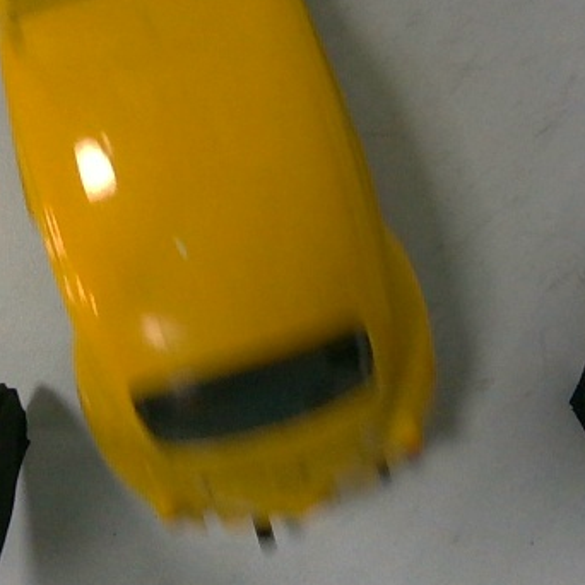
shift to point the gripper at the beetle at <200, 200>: left by 1.0 cm, up by 3.6 cm
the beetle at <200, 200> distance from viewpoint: 7.4 cm
